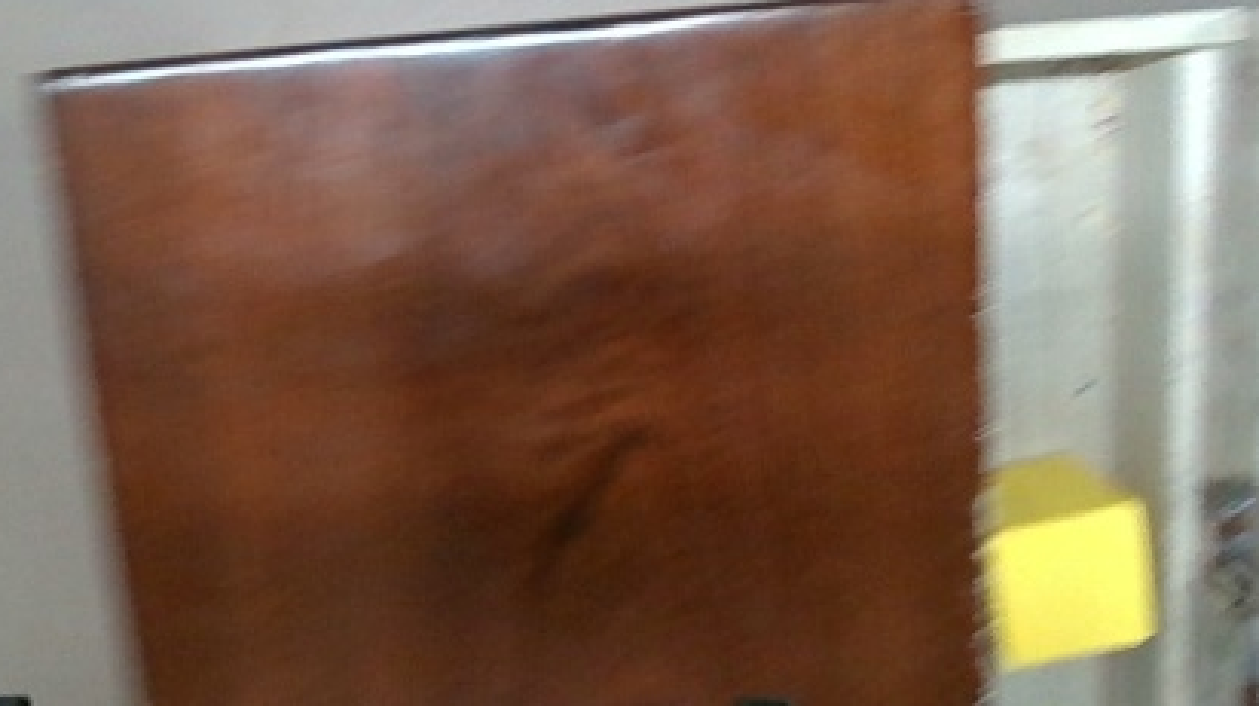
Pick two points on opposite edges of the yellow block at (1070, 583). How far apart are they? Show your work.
Actual size ≈ 7.4 cm
Opposite edges: (1056, 456), (1079, 659)
Size in pixels = √((1079 − 1056)² + (659 − 456)²) = 204 px
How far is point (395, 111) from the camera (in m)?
0.32
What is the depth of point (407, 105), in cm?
32.0
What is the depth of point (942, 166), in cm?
31.6
